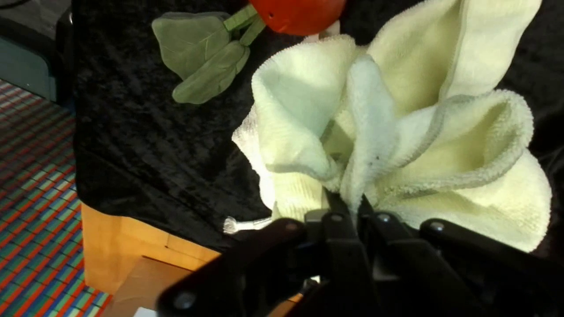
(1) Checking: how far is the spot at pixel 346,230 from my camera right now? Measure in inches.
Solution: 4.6 inches
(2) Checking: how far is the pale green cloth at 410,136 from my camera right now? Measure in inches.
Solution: 6.1 inches
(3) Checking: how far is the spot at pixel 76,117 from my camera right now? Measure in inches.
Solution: 15.9 inches
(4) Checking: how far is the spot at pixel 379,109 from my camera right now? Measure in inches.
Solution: 6.0 inches
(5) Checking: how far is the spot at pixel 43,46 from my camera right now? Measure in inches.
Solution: 49.8 inches
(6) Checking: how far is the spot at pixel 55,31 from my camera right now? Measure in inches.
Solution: 51.9 inches
